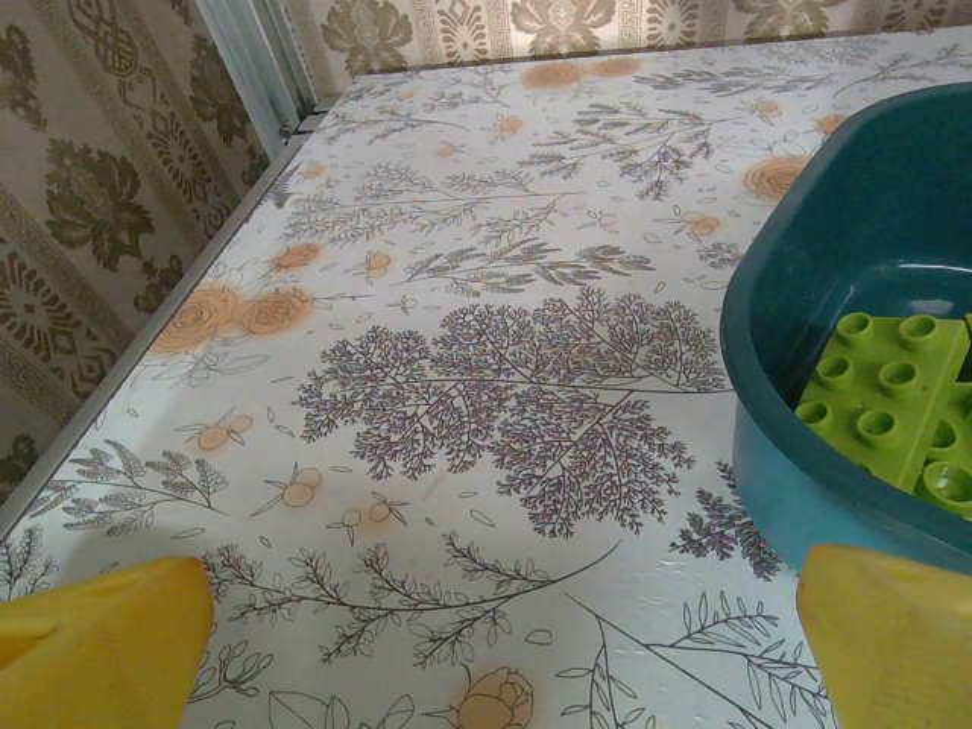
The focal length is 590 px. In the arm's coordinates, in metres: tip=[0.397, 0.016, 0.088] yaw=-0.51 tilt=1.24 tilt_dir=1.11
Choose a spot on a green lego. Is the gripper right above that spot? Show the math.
Green lego: at (875, 395)
Spot straight below the gripper: (542, 708)
Gap right in the picture ≈ 0.096 m
Gap up in the picture ≈ 0.063 m
Picture right, in the arm's axes = (cos(yaw), sin(yaw)) = (cos(-0.51), sin(-0.51)) = (0.873, -0.488)
Picture up, in the arm's axes = (-sin(yaw), cos(yaw)) = (0.488, 0.873)
Move = gap right * picture right + gap up * picture up = 0.096 * (0.873, -0.488) + 0.063 * (0.488, 0.873) = (0.115, 0.008) m
New position = tip + move = (0.397, 0.016) + (0.115, 0.008) = (0.512, 0.024) m
Distance to move = sqrt(0.115^2 + 0.008^2) = 0.115 m
Lined up (within 0.02 m)? 0.115 >= 0.02, so no
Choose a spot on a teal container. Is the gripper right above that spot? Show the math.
Teal container: at (869, 234)
Spot straight below the gripper: (542, 708)
Gap right in the picture ≈ 0.123 m
Gap up in the picture ≈ 0.131 m
Picture right, in the arm's axes = (cos(yaw), sin(yaw)) = (cos(-0.51), sin(-0.51)) = (0.873, -0.488)
Picture up, in the arm's axes = (-sin(yaw), cos(yaw)) = (0.488, 0.873)
Move = gap right * picture right + gap up * picture up = 0.123 * (0.873, -0.488) + 0.131 * (0.488, 0.873) = (0.171, 0.054) m
New position = tip + move = (0.397, 0.016) + (0.171, 0.054) = (0.568, 0.070) m
Distance to move = sqrt(0.171^2 + 0.054^2) = 0.179 m
Lined up (within 0.02 m)? 0.179 >= 0.02, so no
